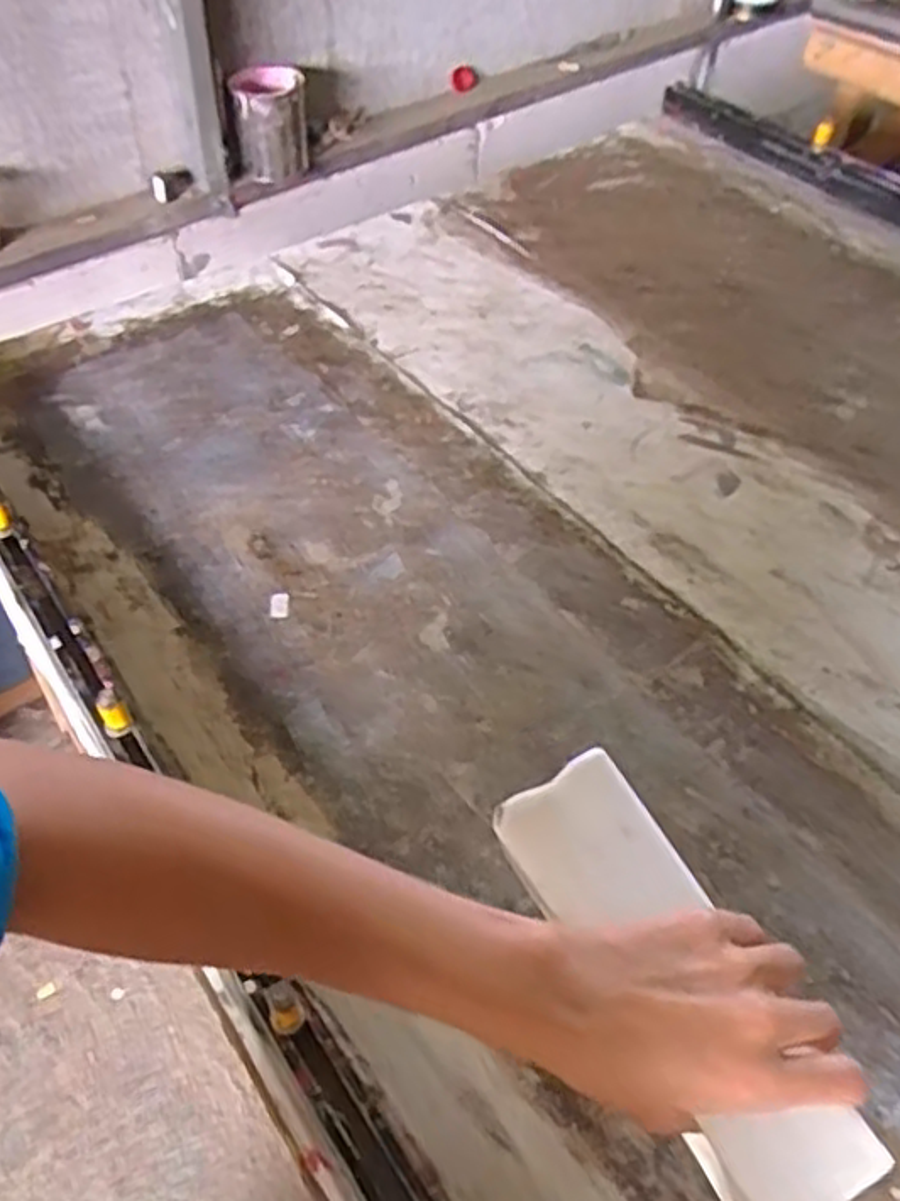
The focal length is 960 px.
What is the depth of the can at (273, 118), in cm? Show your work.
Endpoints: (264, 65), (272, 185)
True size ≈ 18.2 cm
Size in the image = sqrt((272 - 264)^2 + (185 - 65)^2) = 120 px
Depth = focal length * true size / size in the image = 960 * 18.2 / 120 = 145.6 cm
